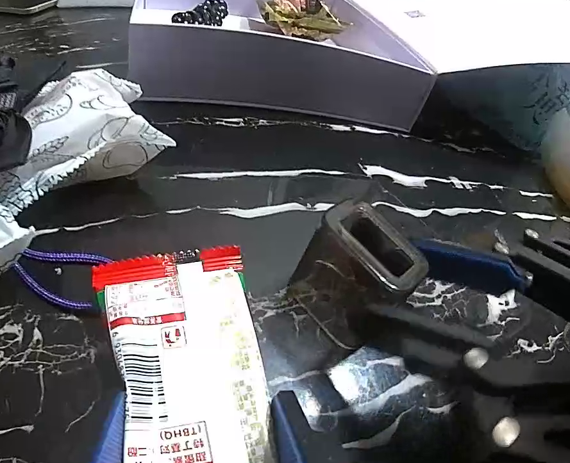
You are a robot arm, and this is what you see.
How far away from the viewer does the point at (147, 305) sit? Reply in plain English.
The z-distance from the camera to the point at (147, 305) is 0.128 m.
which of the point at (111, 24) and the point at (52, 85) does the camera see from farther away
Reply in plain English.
Measured from the camera, the farther of the point at (111, 24) and the point at (52, 85) is the point at (111, 24).
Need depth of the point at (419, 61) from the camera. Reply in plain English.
The distance between the lens and the point at (419, 61) is 0.295 m.
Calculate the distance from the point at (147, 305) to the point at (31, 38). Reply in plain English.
In the real scene, the point at (147, 305) and the point at (31, 38) are separated by 0.329 m, point to point.
